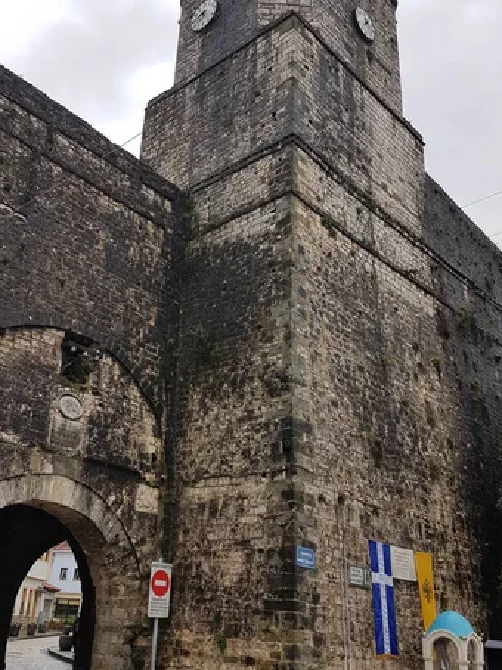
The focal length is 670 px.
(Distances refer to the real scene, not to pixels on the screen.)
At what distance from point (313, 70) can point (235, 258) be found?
12.8ft

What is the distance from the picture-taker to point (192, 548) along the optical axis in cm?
978

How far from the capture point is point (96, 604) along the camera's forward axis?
32.5 ft

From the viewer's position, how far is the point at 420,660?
33.5 ft

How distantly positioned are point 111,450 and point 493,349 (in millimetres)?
10074

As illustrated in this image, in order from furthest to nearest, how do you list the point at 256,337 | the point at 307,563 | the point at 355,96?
the point at 355,96 > the point at 256,337 > the point at 307,563

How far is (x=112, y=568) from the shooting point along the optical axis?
9.79 m

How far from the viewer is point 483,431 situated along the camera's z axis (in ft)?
46.9

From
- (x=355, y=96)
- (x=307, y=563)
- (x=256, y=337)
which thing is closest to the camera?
(x=307, y=563)

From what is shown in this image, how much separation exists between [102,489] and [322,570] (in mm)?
3282

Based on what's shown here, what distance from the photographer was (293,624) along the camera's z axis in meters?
8.14

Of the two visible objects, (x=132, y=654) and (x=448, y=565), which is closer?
(x=132, y=654)

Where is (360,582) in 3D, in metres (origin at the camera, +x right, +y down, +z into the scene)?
(1.52, 3.43, 9.42)

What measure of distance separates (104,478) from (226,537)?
1972 millimetres

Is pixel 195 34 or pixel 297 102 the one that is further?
pixel 195 34

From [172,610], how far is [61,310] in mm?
4631

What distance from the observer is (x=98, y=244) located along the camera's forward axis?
35.2 ft

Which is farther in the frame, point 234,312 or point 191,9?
point 191,9

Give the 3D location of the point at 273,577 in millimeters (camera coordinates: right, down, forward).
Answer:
(287, 3074, 8548)

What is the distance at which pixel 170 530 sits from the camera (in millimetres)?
10188

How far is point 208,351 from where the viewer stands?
35.5 feet

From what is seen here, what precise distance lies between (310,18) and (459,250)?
626 centimetres

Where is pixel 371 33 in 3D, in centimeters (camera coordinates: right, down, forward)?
(255, -642, 1448)
